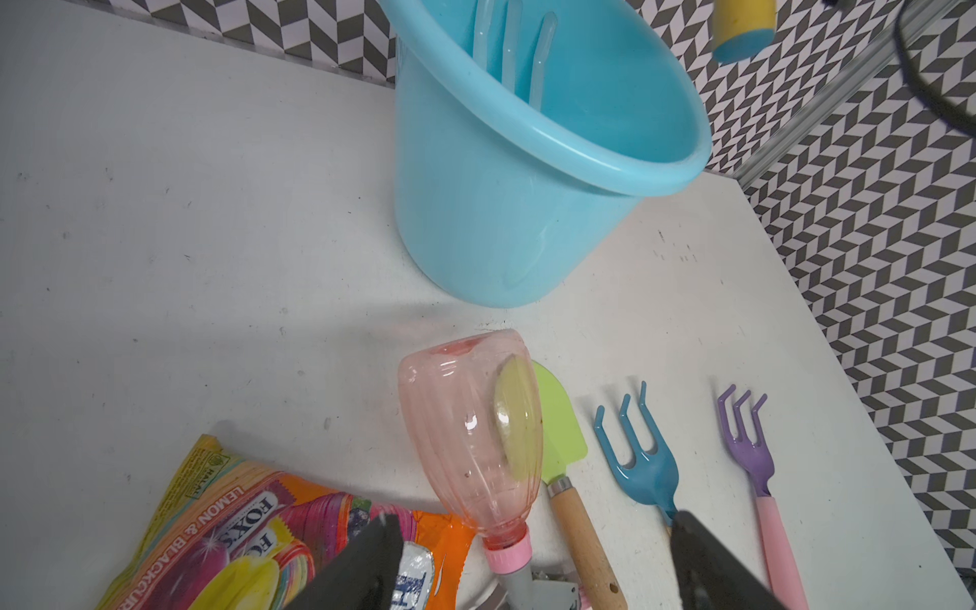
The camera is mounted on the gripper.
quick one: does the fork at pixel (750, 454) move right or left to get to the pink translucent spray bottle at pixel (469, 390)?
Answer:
left
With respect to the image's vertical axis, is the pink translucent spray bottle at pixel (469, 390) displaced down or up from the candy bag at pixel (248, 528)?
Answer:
up
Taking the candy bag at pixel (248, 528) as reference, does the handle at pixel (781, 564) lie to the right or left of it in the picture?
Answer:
right
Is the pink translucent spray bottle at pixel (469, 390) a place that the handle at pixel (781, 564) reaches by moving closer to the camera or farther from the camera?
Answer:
closer
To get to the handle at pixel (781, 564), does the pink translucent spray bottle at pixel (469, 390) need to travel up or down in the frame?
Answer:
down
